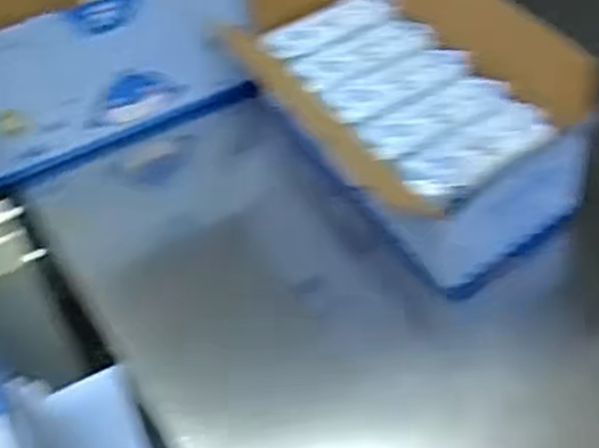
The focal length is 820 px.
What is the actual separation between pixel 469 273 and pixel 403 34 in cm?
37.4

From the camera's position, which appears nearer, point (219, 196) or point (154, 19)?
point (154, 19)

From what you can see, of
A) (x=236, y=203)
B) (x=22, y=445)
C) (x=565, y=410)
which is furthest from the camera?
(x=236, y=203)

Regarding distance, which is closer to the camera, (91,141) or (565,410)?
(565,410)

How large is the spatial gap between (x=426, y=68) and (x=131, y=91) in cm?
38.8

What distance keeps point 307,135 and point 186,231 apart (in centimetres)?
32.0

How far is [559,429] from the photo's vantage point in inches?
30.40

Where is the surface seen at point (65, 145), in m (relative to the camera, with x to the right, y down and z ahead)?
(-0.304, -0.105, 1.096)

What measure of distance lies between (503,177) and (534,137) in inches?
2.25

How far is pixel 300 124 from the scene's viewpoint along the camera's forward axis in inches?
41.23

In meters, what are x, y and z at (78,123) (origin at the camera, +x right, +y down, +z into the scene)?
(-0.285, -0.132, 1.081)

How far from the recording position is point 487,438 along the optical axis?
832 millimetres

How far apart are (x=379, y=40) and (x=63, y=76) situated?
1.331 feet

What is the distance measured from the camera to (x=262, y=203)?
1289 millimetres

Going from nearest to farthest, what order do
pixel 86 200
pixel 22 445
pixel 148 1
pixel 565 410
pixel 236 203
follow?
pixel 22 445 → pixel 565 410 → pixel 148 1 → pixel 86 200 → pixel 236 203

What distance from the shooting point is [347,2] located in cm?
114.1

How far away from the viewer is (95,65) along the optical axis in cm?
104.2

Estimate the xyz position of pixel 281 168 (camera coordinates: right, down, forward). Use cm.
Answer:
(-2.7, -8.6, 125.0)

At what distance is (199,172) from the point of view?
1224mm

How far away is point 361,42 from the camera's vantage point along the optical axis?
1074mm

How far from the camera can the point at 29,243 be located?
3.769 ft

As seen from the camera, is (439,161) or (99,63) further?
(99,63)

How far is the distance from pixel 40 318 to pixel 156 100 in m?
0.347
